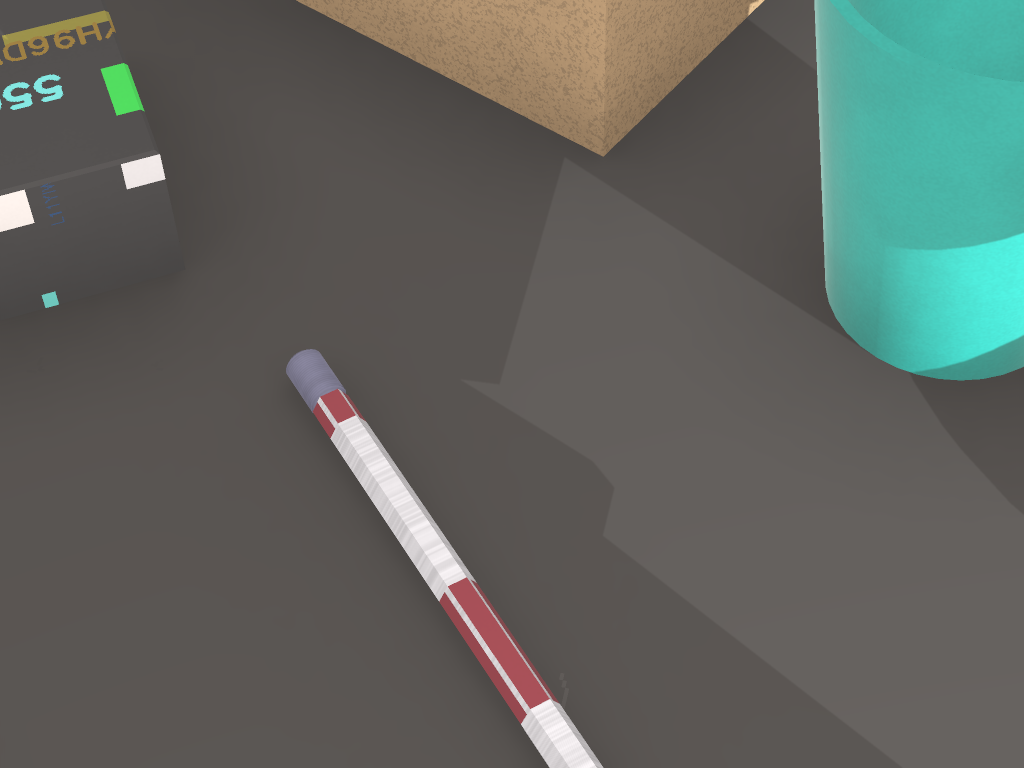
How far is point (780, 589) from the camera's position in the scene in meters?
0.389

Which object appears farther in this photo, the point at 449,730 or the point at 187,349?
the point at 187,349

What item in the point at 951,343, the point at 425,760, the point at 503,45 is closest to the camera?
the point at 425,760

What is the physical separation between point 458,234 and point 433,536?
0.089 metres

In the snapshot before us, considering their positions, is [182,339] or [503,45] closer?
[182,339]

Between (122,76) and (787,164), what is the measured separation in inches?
6.02

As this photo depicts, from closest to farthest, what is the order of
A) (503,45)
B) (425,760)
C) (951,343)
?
(425,760), (951,343), (503,45)

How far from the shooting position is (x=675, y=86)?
0.480 m

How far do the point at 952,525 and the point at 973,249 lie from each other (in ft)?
0.185

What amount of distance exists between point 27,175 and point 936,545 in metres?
0.201

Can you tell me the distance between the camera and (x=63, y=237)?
16.76 inches

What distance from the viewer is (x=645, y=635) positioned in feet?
1.257

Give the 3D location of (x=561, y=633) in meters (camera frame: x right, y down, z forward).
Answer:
(0.010, 0.048, 0.384)

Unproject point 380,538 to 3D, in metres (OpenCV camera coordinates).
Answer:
(-0.026, 0.031, 0.399)

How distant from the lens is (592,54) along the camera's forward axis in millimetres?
444

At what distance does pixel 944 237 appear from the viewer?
38.2 centimetres

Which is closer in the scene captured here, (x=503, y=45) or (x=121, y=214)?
(x=121, y=214)

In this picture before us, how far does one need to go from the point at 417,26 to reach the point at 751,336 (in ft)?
0.382

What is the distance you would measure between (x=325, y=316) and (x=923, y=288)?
0.424 feet

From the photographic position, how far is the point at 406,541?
1.284ft

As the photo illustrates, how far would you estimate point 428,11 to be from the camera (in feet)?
1.547

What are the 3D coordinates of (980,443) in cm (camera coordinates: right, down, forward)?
(9.7, 1.2, 41.1)

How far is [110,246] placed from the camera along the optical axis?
0.432 meters
